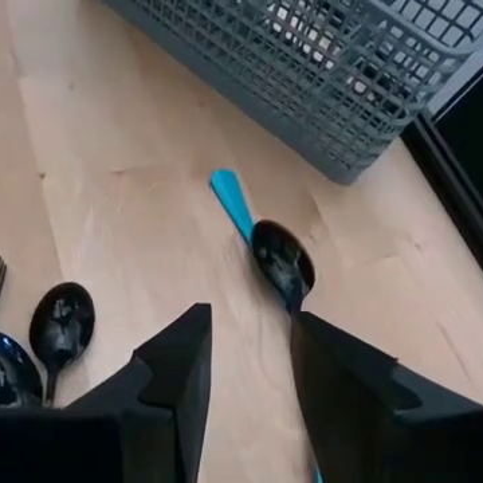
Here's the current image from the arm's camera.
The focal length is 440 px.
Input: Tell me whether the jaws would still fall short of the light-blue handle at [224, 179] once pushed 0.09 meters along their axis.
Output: Yes
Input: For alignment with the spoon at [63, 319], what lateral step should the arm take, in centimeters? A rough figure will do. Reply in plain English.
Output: The horizontal offset in the image from the tool tip to the spoon at [63, 319] is 9 centimeters left.
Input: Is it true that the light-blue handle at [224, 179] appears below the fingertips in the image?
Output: No.
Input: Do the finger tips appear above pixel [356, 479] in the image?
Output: Yes.
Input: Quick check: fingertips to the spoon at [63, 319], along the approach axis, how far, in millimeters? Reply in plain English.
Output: The forward distance from the fingertips along the tool axis to the spoon at [63, 319] is 117 millimeters.
